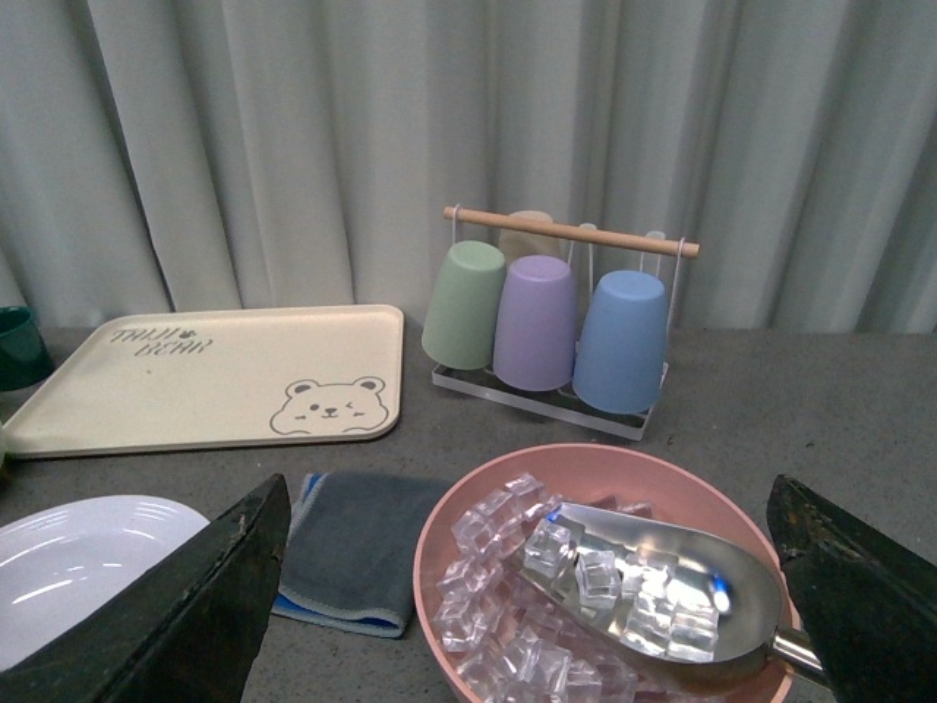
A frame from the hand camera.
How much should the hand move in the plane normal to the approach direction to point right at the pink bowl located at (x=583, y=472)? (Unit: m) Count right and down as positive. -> (0.069, 0.197)
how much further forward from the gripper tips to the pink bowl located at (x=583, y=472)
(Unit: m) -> 0.230
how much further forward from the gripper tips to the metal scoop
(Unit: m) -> 0.107
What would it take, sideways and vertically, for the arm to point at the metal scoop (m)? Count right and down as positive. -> (0.126, 0.186)
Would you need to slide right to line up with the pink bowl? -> yep
